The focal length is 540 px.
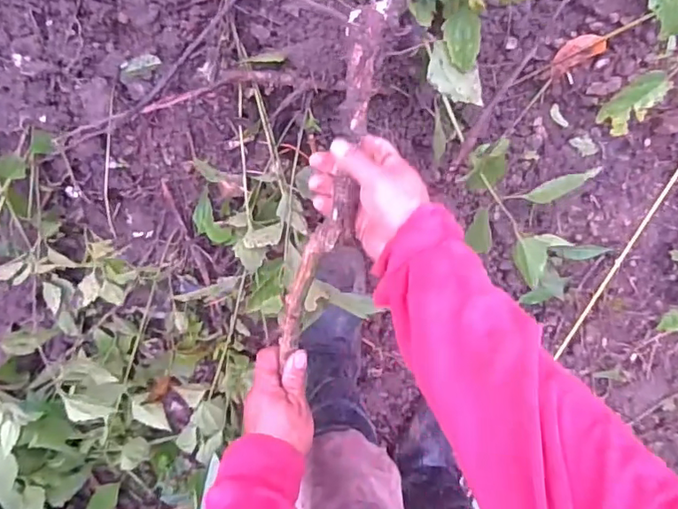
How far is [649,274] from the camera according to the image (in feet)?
3.181

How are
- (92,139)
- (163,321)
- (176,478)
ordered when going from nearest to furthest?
(92,139)
(163,321)
(176,478)

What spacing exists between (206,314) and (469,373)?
65.4 centimetres

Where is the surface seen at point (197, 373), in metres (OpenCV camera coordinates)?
(-0.267, 0.216, 1.060)

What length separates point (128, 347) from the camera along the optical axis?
951mm

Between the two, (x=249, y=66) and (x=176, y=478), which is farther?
(x=176, y=478)

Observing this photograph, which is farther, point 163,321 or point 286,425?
point 163,321

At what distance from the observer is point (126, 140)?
79.8cm

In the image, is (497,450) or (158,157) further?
(158,157)

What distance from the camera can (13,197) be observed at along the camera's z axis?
0.806 metres

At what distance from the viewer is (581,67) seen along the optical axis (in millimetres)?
758

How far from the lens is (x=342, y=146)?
0.492 metres

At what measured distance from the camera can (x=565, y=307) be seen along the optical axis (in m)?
0.990

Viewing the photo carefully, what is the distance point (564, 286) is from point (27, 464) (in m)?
0.963

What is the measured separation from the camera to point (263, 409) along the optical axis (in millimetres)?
563

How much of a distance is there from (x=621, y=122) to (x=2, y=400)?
953 millimetres

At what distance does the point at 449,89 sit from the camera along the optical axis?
1.770 feet

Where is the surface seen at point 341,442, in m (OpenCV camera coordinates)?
(0.003, 0.214, 0.673)

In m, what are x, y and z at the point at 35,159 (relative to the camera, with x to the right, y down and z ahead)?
(-0.443, -0.142, 0.776)

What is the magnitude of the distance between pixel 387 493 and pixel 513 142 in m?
0.527

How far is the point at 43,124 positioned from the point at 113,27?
171 mm

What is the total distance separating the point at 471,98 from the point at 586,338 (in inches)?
26.19

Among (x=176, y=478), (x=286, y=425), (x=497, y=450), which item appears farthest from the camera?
(x=176, y=478)
